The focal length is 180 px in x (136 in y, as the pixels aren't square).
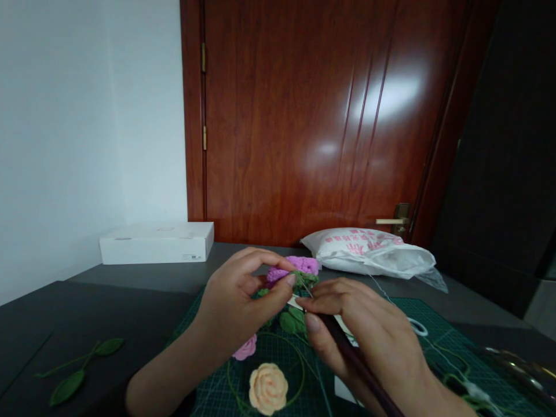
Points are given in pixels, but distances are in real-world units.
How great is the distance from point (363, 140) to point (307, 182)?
30.5cm

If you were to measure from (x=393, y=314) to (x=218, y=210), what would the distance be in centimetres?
81.5

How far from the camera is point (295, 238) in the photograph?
2.924 ft

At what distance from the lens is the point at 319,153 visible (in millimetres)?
779

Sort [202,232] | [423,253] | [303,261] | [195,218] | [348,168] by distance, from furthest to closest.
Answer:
1. [195,218]
2. [348,168]
3. [202,232]
4. [423,253]
5. [303,261]

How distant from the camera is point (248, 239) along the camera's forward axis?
905 millimetres

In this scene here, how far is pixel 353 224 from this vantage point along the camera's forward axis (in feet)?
2.820

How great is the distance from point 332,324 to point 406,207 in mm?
844

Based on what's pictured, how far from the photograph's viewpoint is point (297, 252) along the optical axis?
0.942m

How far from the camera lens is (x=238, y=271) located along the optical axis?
0.172 m

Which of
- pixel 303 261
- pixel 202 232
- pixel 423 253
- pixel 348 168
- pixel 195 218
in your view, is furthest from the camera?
pixel 195 218

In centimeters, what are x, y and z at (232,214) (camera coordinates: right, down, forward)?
(-22.0, 4.0, 86.8)

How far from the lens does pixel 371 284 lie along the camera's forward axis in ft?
2.143

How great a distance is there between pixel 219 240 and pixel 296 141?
27.95 inches

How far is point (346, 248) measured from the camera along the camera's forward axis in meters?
0.583

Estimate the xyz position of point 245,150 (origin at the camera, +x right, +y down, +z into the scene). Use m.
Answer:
(-0.144, -0.339, 0.783)

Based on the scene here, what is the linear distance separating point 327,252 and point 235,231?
1.605 feet

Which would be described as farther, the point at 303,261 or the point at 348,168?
the point at 348,168

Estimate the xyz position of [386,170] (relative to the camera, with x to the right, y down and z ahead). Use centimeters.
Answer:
(44.3, -20.7, 78.8)

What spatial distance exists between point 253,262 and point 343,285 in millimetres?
84

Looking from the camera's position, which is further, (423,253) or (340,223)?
(340,223)

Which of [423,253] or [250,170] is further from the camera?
[250,170]

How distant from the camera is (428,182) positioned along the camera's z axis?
30.93 inches
